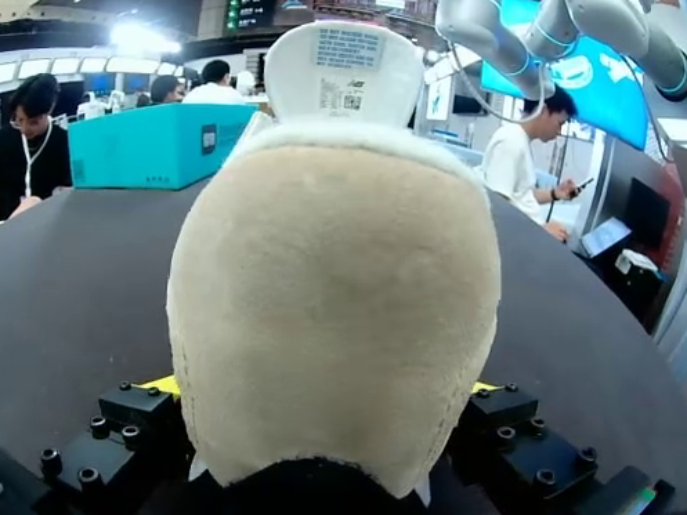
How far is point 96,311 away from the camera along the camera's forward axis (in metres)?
0.15

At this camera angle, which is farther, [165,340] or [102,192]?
[102,192]

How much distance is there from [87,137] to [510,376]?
0.67 m

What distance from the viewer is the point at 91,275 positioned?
0.18 meters

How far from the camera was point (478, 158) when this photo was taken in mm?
1953

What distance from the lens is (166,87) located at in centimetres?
155.8

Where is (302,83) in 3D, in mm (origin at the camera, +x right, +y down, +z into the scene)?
(-16, -73, 106)

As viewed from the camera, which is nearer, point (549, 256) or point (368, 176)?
point (368, 176)

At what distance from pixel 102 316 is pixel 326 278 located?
0.19 metres

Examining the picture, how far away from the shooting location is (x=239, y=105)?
548 mm

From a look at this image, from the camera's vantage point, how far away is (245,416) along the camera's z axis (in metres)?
0.05

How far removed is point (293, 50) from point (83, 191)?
0.54 m

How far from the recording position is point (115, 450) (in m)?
0.04

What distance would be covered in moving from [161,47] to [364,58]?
6609 mm

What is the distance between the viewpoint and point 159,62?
396.8 cm

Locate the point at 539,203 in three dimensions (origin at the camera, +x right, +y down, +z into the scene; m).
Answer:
(0.955, -0.260, 1.169)

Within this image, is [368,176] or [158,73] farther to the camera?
[158,73]

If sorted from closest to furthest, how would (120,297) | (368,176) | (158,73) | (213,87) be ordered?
(368,176), (120,297), (213,87), (158,73)

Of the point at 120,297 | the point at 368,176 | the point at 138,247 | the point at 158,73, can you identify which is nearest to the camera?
the point at 368,176

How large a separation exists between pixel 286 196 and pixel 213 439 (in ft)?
0.17

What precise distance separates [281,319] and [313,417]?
0.02 m

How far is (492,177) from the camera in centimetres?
100.1

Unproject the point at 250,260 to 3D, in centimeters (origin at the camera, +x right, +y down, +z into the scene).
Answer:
(-1.4, 0.0, 4.4)
